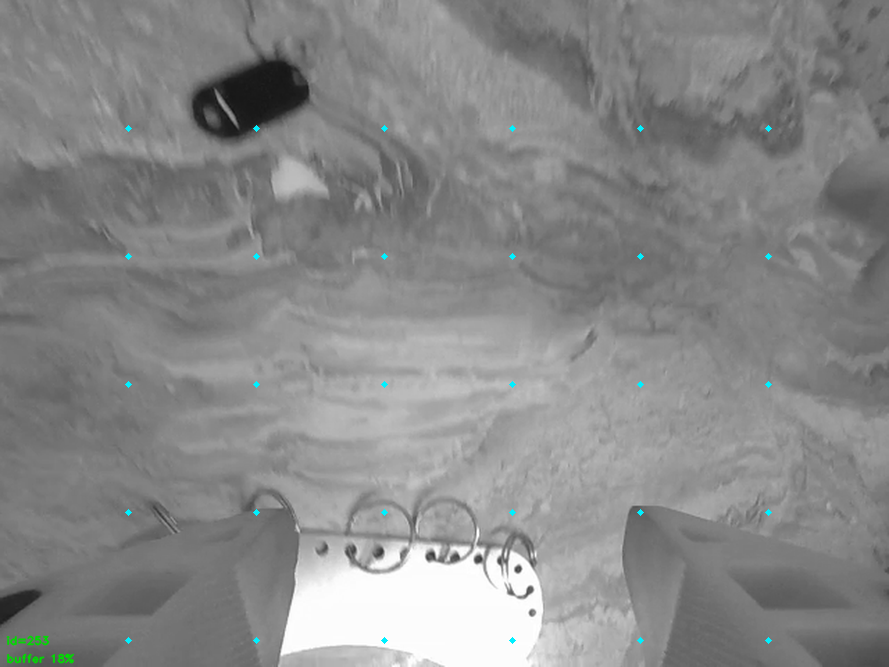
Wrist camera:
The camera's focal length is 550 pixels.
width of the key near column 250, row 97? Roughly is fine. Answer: approximately 2 centimeters
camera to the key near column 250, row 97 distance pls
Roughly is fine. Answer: approximately 20 centimeters
